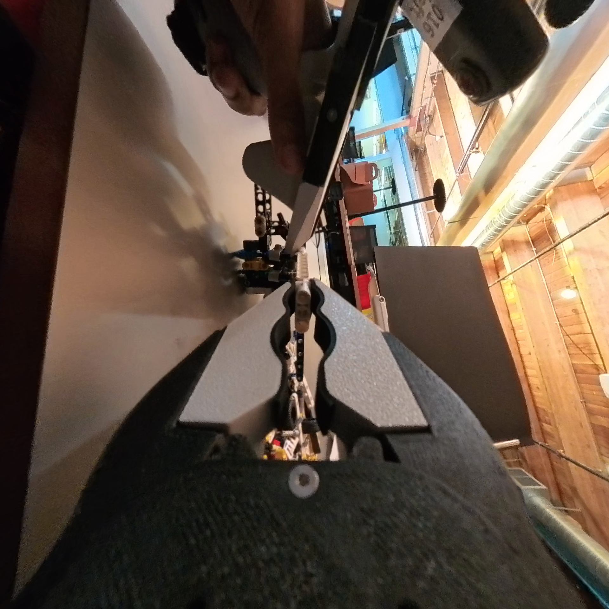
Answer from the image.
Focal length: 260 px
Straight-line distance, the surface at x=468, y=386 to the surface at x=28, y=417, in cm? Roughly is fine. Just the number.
65
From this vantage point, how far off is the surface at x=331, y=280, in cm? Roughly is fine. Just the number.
236
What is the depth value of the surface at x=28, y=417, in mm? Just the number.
80
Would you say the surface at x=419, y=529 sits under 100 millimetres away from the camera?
yes
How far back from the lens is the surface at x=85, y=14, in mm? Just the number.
120
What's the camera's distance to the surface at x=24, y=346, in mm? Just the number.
82
